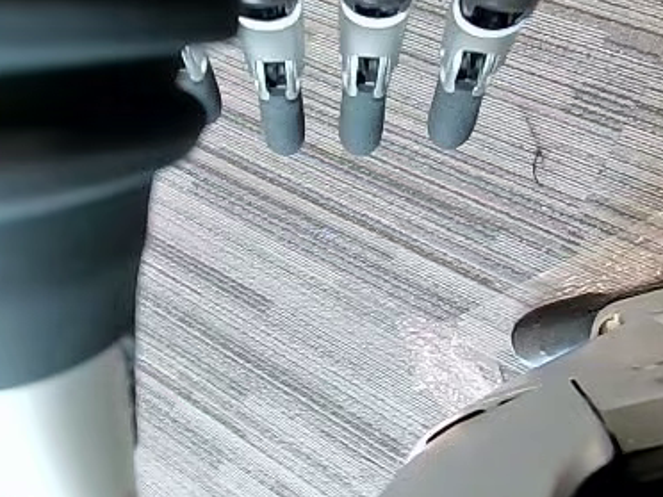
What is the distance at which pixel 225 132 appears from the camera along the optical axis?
635 millimetres

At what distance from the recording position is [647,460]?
117 mm

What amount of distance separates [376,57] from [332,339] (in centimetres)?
44.6

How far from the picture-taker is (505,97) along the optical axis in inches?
20.75

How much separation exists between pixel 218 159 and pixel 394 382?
1.067 ft

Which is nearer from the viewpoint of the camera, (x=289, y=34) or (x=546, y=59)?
(x=289, y=34)

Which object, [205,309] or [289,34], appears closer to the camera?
[289,34]

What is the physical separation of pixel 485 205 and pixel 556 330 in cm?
13.5

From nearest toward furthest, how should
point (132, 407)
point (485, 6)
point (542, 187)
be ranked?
point (132, 407), point (485, 6), point (542, 187)

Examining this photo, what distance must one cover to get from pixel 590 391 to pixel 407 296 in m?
0.389

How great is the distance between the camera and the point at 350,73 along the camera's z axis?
160mm

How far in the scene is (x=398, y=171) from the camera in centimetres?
56.3

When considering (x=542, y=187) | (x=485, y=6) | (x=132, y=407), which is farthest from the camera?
(x=542, y=187)

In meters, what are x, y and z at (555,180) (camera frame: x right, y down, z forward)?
(0.209, -0.063, 0.509)

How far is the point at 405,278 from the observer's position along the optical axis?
1.808ft

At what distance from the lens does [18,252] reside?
0.163 feet

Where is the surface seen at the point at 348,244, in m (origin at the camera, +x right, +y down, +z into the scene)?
(0.018, -0.003, 0.575)

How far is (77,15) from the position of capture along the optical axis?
41mm

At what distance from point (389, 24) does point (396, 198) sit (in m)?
0.430

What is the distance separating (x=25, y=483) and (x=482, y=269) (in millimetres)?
500

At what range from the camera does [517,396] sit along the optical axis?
0.489ft

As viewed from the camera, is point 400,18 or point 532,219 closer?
point 400,18

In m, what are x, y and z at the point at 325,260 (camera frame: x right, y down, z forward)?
(-0.007, 0.014, 0.582)
